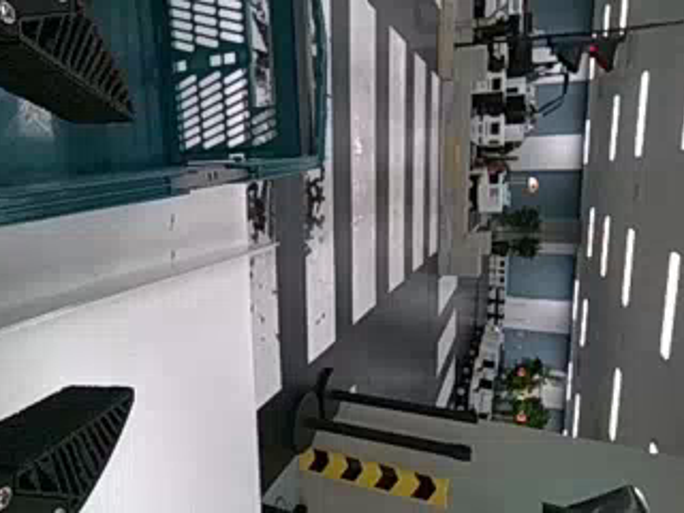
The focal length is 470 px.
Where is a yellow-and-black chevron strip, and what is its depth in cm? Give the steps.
Position in the image: (381, 477)
Endpoints: (300, 457), (447, 494)
Size in pixels = √((447 - 300)² + (494 - 457)²) = 152 px
Actual size ≈ 78.5 cm
Distance = focal length × actual size / size in pixels = 470 × 78.5 / 152 = 242.7 cm
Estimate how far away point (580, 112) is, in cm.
1232.3
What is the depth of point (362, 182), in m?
3.335
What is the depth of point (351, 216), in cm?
315.2
